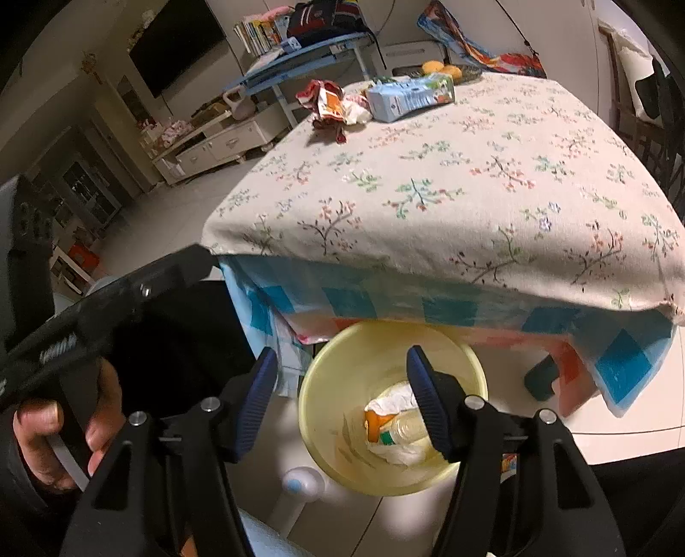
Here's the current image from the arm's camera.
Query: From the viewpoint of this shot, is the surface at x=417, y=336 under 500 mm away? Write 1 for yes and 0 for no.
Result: 1
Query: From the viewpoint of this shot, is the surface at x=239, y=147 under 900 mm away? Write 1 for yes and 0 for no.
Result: 0
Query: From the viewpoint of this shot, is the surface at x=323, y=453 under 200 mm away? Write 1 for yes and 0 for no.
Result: 0
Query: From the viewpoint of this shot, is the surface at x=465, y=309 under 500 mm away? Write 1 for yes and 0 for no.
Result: 1
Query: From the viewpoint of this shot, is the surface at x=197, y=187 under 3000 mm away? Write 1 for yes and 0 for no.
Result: 1
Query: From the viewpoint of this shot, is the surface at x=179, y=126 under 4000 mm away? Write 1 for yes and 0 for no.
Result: 1
